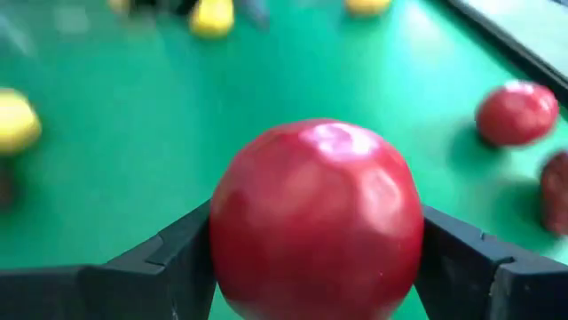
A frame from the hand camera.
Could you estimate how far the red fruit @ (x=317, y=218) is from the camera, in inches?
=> Maybe 2.8 in.
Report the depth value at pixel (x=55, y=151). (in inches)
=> It's roughly 11.6 in from the lens.
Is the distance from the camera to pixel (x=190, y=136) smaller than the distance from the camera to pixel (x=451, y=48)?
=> yes
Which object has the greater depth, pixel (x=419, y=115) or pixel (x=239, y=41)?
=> I'd go with pixel (x=239, y=41).
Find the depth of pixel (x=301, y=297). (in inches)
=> Its depth is about 2.9 in.
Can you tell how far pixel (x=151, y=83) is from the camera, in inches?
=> It's roughly 13.9 in from the lens.
